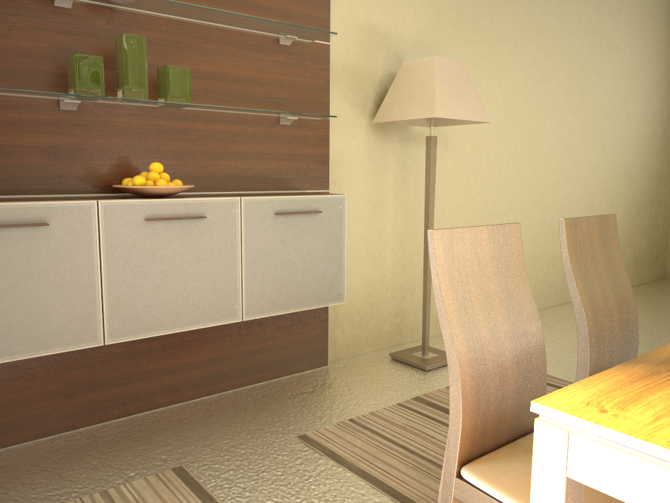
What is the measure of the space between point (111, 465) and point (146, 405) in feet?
1.67

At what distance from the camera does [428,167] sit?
3416mm

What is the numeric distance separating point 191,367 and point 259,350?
0.40m

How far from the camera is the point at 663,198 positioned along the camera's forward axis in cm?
621

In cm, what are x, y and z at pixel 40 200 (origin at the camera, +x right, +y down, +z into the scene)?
(-110, -19, 216)

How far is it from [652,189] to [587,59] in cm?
183

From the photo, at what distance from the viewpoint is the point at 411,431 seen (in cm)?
259

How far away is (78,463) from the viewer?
2297mm

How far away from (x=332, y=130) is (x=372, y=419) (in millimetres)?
1618

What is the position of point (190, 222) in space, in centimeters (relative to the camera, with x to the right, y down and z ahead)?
(-61, -12, 245)

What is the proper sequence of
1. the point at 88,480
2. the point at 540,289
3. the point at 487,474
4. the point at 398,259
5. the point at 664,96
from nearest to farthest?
the point at 487,474 → the point at 88,480 → the point at 398,259 → the point at 540,289 → the point at 664,96

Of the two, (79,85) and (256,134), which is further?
(256,134)

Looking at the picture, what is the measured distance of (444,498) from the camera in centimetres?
140

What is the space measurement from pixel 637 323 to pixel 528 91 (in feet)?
9.81

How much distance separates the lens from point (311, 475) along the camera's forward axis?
7.27 feet

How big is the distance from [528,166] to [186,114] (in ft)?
9.50

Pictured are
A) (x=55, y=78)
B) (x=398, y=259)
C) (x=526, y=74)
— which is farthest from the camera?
(x=526, y=74)

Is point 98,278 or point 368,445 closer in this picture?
point 98,278

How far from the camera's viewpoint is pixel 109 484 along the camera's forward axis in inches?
84.5

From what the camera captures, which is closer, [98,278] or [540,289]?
[98,278]

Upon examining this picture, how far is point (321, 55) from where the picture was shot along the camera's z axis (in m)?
3.19

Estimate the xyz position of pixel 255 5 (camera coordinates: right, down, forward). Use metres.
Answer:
(-0.40, -1.23, 2.90)

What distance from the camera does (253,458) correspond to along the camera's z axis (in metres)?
2.34
